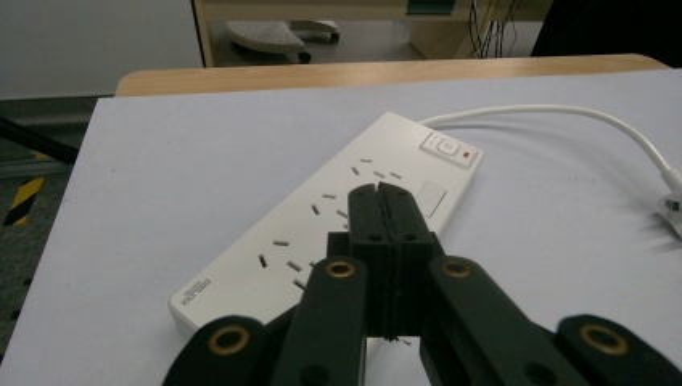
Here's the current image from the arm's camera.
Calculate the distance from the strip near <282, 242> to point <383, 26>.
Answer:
2.220 metres
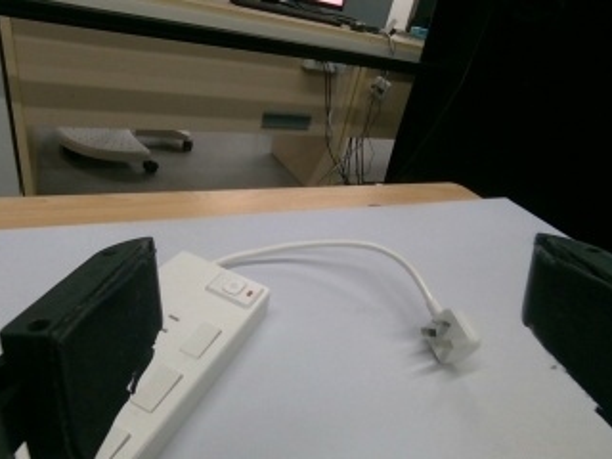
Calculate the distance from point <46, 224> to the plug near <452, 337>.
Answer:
0.385 metres
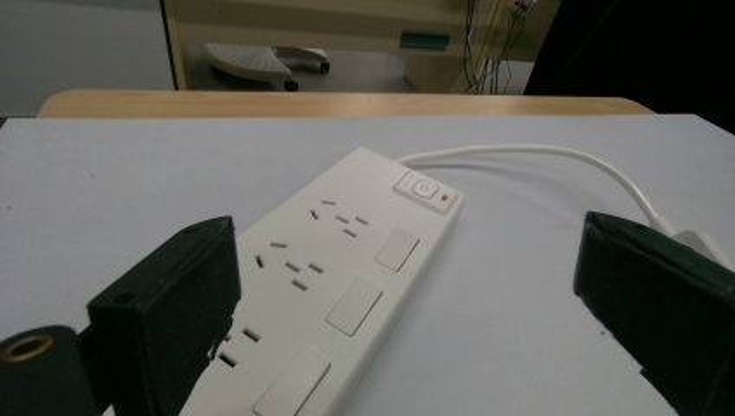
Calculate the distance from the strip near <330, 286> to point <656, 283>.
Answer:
0.130 metres
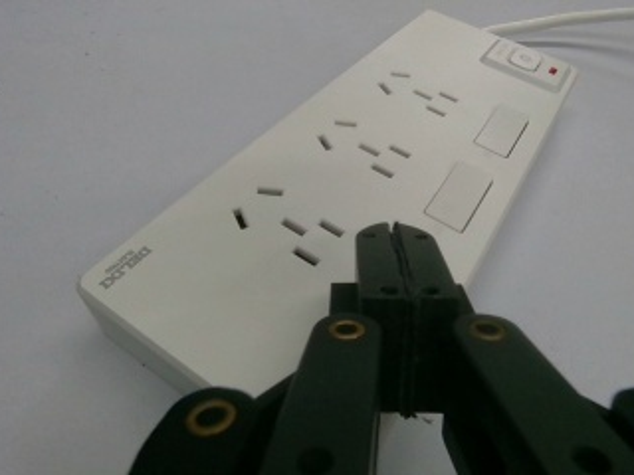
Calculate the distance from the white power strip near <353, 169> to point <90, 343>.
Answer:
0.097 metres
